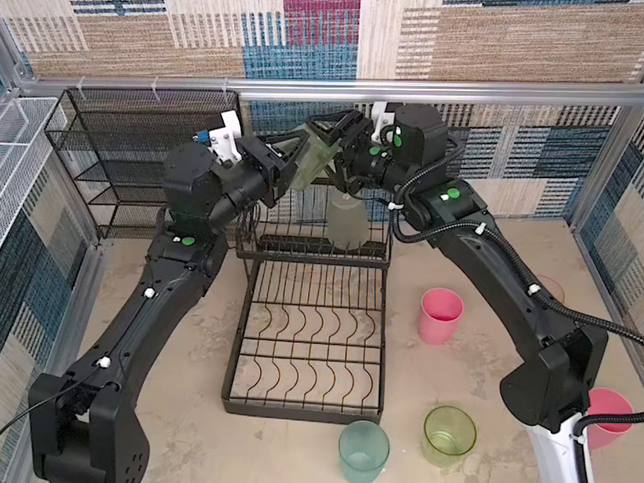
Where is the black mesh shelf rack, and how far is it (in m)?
(108, 147), 1.085 m
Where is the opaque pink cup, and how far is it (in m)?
(439, 319), 0.934 m
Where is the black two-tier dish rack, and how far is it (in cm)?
(309, 333), 101.5 cm
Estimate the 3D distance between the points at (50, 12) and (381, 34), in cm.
57.3
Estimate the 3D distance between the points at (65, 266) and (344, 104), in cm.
72.0
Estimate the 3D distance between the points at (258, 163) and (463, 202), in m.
0.267
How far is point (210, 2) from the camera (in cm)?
85.6
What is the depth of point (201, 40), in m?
0.910
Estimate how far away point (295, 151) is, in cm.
69.4
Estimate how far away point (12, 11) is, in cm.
86.2
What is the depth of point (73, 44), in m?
0.909
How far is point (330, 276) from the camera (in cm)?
110.4
